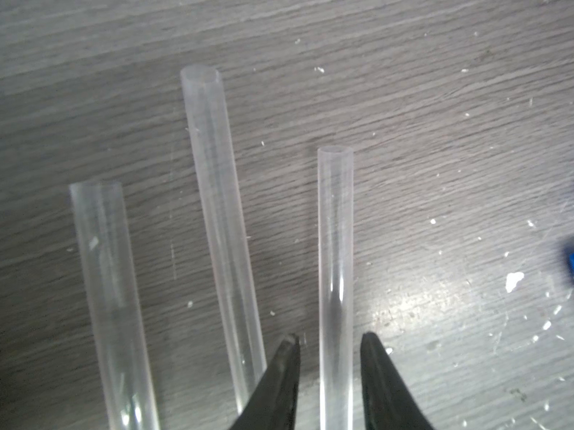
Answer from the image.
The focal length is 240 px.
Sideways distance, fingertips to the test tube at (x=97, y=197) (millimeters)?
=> left 94 millimeters
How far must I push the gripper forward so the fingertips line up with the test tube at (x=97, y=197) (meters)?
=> 0.031 meters
